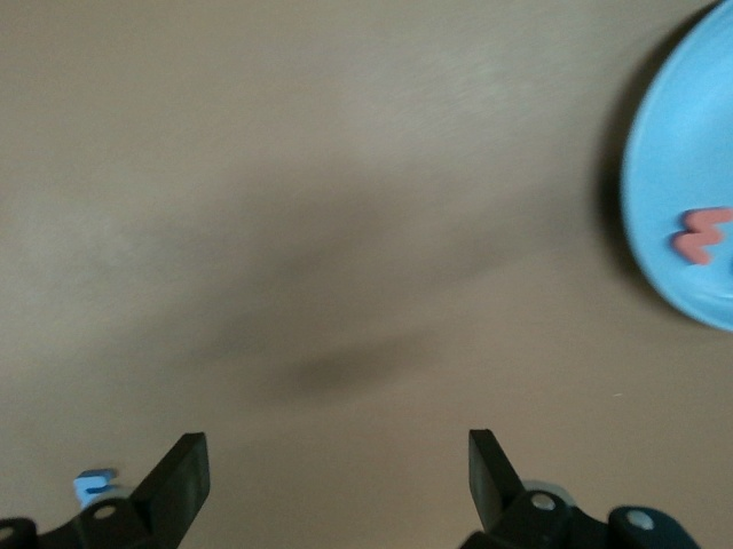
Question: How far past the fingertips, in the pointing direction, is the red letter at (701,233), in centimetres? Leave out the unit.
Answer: 10.1

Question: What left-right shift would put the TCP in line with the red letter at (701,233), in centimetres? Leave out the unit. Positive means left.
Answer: -20.7

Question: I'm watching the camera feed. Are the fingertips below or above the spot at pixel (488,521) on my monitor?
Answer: above

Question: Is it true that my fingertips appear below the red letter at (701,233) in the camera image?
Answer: yes

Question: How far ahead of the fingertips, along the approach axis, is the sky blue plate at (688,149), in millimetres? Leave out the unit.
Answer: 100

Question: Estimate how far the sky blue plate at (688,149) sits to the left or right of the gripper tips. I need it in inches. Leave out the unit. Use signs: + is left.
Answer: -7.7

